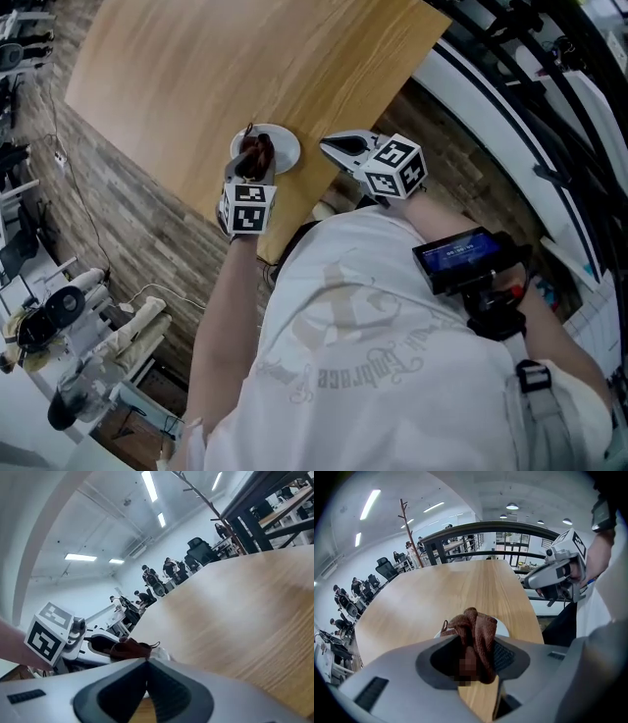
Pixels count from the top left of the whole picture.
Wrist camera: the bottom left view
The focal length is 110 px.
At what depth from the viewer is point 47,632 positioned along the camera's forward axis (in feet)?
0.391

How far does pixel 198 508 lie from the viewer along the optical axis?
457.4 cm

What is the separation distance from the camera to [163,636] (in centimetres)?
38.2

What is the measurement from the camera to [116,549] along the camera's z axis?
5.021 meters

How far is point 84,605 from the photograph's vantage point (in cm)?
402.6

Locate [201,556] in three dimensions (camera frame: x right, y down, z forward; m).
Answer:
(0.861, -0.784, 2.121)

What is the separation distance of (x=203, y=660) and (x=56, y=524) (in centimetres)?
351.8

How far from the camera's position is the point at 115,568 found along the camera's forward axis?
5824 mm

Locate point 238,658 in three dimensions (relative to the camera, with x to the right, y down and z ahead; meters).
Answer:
(0.119, 0.086, 0.137)

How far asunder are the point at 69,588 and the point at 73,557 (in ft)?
5.817

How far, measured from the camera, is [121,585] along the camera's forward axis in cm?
577.2

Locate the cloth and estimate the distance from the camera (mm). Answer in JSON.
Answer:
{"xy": [130, 648], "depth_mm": 196}

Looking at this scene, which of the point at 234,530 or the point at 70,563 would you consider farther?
the point at 70,563

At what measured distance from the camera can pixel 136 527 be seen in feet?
14.809

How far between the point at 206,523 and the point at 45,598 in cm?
693.0

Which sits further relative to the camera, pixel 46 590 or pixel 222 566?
pixel 46 590

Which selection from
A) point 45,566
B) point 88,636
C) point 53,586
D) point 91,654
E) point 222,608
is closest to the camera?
point 91,654

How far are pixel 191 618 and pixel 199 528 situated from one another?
18.476 ft
